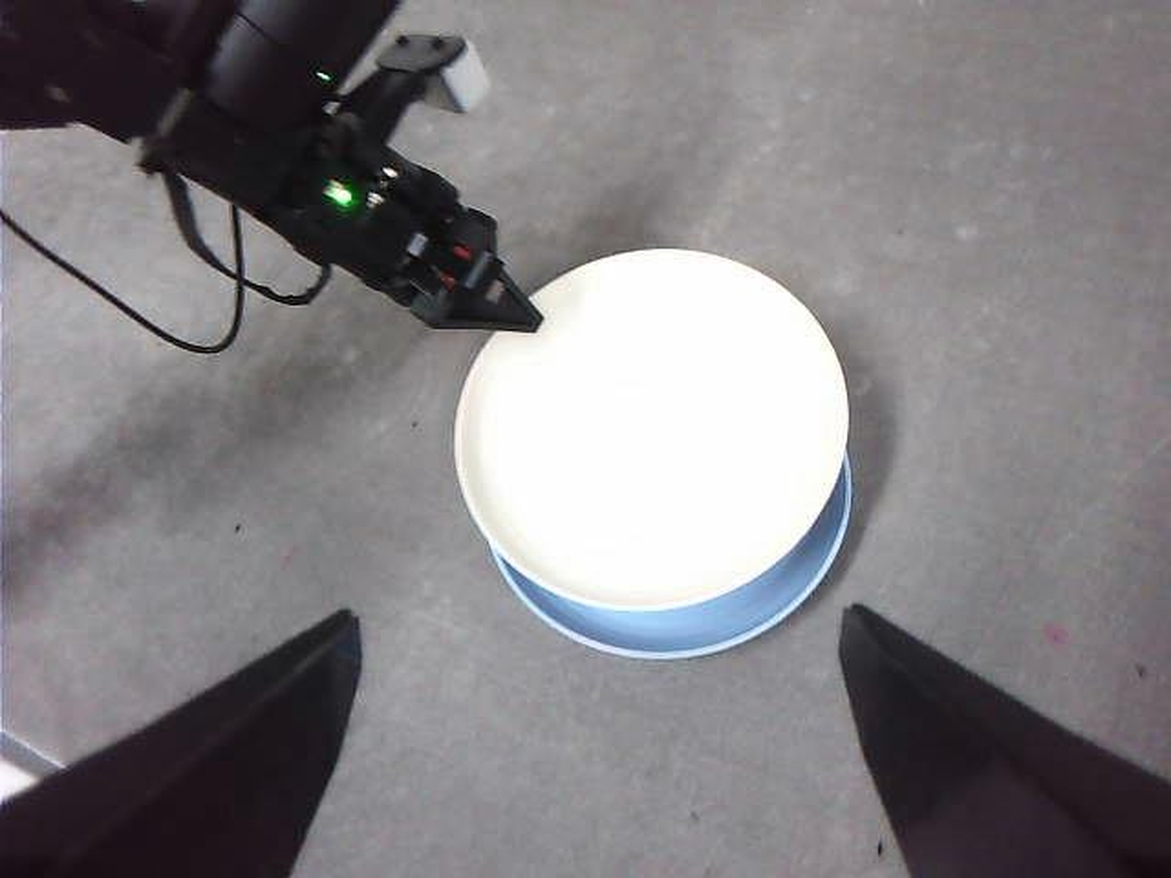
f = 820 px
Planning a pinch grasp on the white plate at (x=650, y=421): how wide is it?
202 millimetres.

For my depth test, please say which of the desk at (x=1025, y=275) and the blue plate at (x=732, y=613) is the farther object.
The desk.

